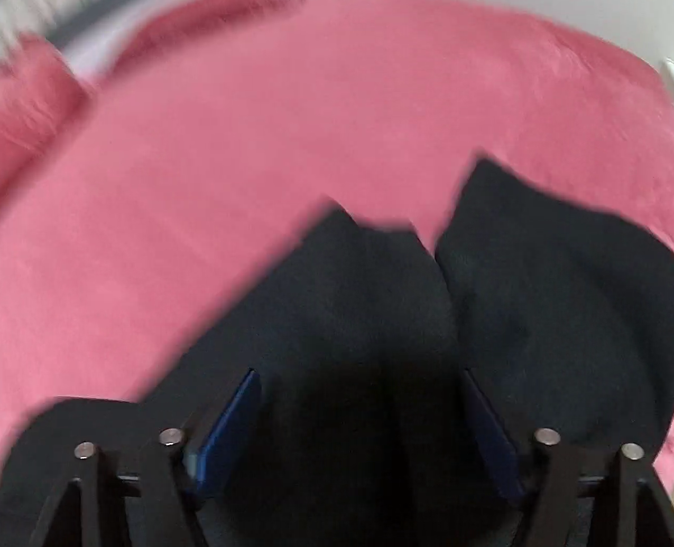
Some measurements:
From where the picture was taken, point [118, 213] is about 0.295m away.
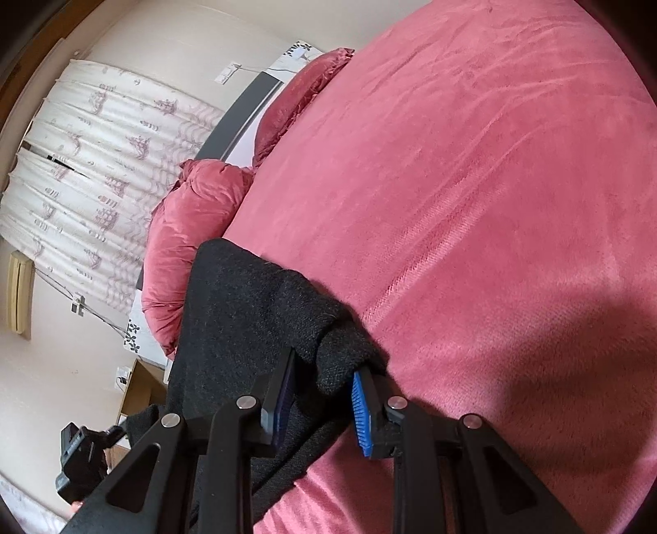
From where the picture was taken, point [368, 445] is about 0.068m away.
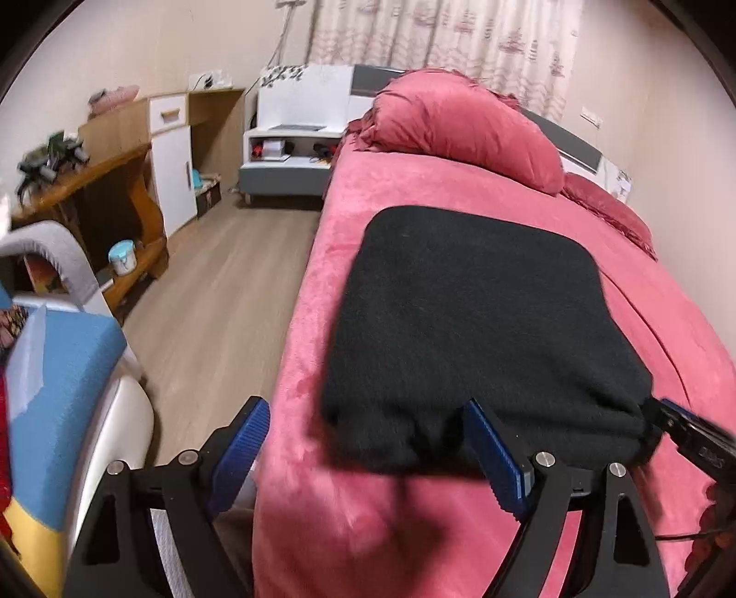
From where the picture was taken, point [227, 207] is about 1.459m away.
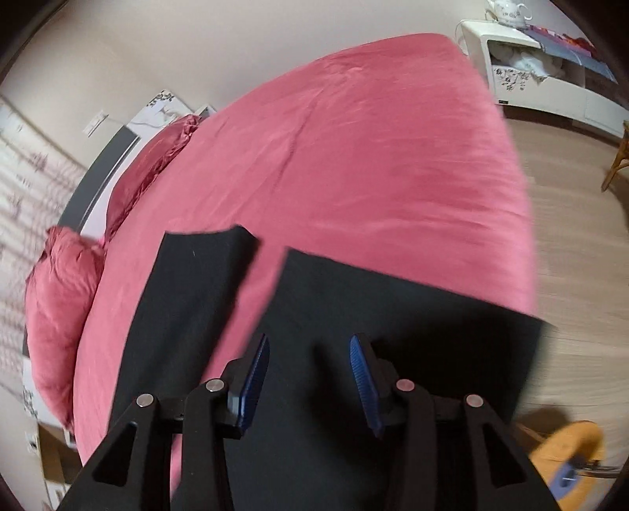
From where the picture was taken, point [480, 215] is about 0.147m away.
